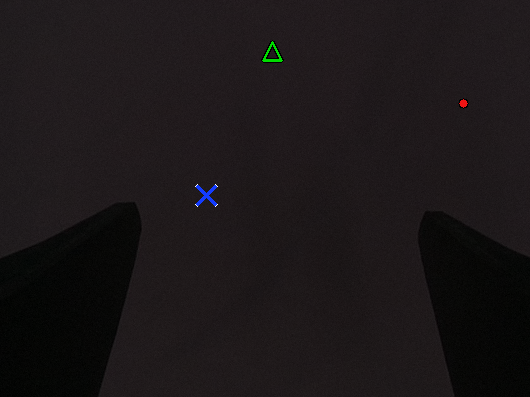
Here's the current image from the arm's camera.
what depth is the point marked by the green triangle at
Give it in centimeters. Roughly 30.8cm
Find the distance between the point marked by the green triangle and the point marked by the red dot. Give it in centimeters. Roughly 12.0cm
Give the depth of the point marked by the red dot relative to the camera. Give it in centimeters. Roughly 27.8cm
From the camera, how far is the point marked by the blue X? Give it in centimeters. Roughly 30.9cm
